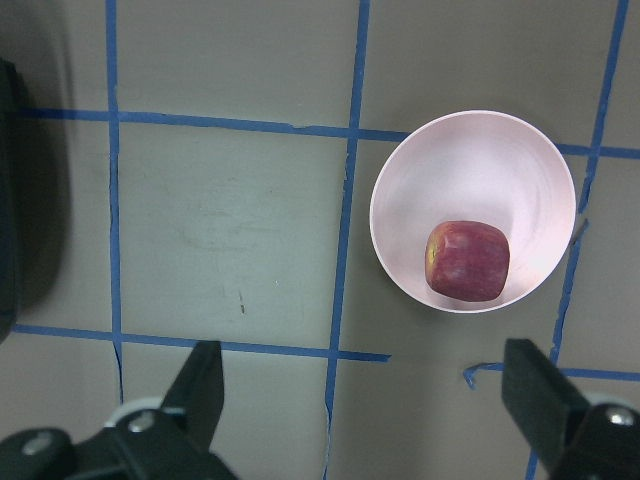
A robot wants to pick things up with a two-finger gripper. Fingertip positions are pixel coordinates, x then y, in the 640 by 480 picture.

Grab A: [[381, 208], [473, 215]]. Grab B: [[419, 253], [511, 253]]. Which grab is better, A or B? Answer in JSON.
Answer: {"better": "B", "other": "slips"}

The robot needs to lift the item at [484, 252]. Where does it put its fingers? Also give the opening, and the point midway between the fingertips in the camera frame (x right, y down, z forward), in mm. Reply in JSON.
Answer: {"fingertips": [[457, 304], [473, 214]], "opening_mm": 88, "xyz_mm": [135, 20, 443]}

